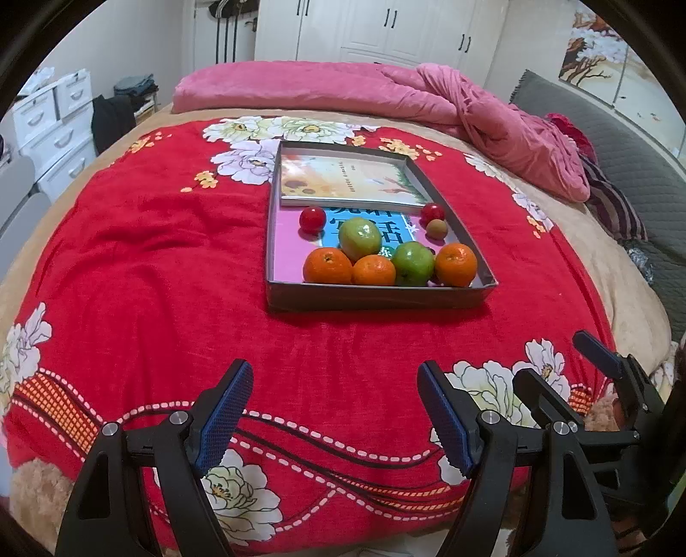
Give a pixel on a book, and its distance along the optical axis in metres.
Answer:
(348, 181), 0.350 metres

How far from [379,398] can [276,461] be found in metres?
0.089

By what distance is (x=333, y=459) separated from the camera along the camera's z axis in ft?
0.517

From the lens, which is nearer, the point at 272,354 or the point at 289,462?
the point at 289,462

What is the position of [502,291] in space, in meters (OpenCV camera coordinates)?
(0.199, -0.003, 0.276)

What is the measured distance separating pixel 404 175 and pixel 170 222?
0.357m

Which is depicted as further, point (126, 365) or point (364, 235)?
point (364, 235)

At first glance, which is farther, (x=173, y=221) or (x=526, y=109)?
(x=526, y=109)

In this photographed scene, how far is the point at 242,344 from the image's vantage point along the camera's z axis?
0.623 ft

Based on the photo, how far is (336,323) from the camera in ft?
0.721

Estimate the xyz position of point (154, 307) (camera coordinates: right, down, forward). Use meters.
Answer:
(-0.161, 0.013, 0.191)

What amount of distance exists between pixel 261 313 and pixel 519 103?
246.8 centimetres

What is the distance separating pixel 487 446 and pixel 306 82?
34.33 inches

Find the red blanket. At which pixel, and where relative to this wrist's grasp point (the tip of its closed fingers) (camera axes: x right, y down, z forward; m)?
(141, 265), offset (-0.200, -0.063, 0.083)

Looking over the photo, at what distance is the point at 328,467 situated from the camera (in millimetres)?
155

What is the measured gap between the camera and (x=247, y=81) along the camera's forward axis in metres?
0.562

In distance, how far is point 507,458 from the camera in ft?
0.175

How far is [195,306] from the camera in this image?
7.88 inches

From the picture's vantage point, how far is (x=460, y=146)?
25.14 inches
